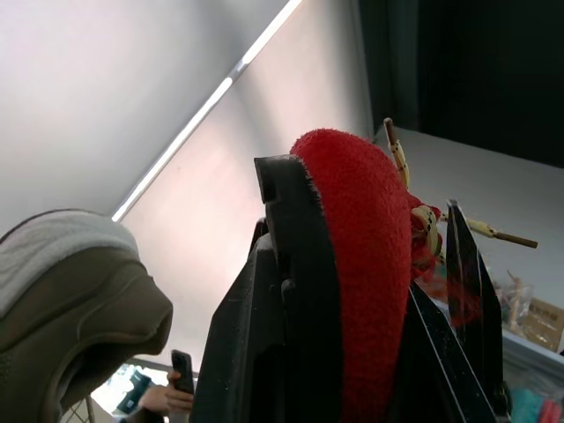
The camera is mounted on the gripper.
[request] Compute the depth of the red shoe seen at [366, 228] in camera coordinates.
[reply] 6.2 cm
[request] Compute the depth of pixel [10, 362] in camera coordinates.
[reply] 17.5 cm
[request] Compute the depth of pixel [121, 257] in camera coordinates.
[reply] 21.8 cm
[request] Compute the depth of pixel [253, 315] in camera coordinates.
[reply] 6.4 cm
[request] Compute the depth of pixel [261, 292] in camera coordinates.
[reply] 6.9 cm
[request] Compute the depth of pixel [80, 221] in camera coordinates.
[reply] 22.5 cm
